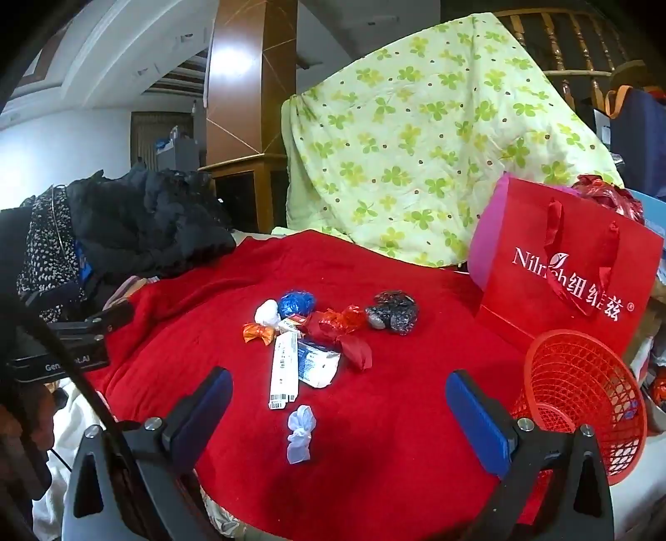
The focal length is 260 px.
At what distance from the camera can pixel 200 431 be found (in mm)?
74

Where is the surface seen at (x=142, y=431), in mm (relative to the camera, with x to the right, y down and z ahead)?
(-65, 46, 57)

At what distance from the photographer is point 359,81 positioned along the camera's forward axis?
914 mm

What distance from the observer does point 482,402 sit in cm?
7.8

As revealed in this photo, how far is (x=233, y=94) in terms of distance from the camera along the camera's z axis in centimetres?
90.5

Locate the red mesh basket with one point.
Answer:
(583,395)

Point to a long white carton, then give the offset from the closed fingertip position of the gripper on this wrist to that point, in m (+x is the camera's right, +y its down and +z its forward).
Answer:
(284,371), offset (-0.080, 0.080, 0.241)

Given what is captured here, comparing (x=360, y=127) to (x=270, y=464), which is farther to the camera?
(x=360, y=127)

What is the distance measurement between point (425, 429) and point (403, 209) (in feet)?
3.047

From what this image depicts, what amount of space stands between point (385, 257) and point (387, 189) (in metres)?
0.367

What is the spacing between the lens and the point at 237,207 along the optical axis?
116.9cm

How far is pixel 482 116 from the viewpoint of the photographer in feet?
2.125

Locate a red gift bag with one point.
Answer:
[570, 266]

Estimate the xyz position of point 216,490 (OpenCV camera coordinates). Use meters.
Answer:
(-0.151, 0.245, 0.222)

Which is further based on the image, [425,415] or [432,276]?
[432,276]

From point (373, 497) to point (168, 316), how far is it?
2.073 ft

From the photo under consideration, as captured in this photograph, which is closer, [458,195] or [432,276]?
[432,276]

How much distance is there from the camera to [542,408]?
11.06 inches

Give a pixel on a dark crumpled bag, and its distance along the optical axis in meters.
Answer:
(393,312), 0.505 meters

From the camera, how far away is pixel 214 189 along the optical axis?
1143mm

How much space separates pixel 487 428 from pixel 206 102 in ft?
5.223

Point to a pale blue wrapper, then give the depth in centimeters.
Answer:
(301, 433), 28.8 centimeters
